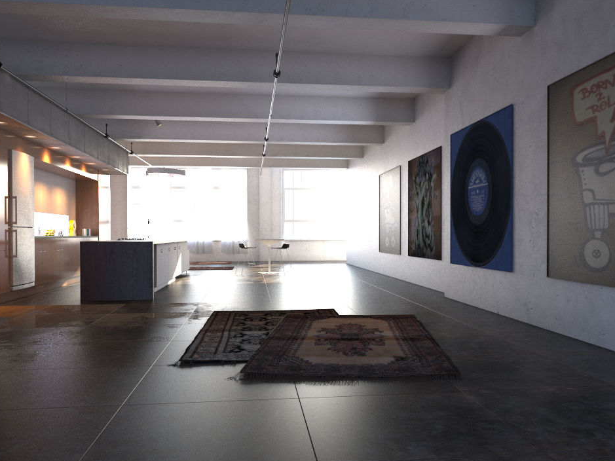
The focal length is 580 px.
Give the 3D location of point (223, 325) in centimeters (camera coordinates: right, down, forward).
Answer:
(-95, 109, 664)

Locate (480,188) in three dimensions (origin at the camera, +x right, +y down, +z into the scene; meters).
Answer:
(2.47, -0.60, 8.22)

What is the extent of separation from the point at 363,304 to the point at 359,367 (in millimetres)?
4225

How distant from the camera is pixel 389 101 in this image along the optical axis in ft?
40.6

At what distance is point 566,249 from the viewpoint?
19.4 feet

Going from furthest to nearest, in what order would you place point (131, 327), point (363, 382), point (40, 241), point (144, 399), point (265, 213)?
point (265, 213)
point (40, 241)
point (131, 327)
point (363, 382)
point (144, 399)

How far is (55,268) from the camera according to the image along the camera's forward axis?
38.1 ft

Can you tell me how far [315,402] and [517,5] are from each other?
5.30 meters

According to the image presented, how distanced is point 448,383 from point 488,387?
0.91 feet

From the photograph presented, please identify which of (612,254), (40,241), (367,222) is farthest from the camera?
(367,222)

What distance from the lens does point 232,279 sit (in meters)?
13.7

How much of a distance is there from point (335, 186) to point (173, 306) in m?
15.9

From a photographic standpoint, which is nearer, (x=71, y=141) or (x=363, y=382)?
(x=363, y=382)

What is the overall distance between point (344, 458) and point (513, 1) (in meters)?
5.82

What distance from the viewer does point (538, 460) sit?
104 inches

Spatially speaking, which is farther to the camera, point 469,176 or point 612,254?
point 469,176

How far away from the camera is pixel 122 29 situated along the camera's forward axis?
835cm

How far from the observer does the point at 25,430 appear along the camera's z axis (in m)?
3.19

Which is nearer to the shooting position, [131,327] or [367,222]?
[131,327]

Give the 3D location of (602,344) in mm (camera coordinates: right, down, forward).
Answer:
(2765, 1069, 5306)

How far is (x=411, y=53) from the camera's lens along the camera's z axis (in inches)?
366

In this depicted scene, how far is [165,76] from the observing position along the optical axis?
29.8 ft

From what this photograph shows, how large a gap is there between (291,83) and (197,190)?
1460 cm
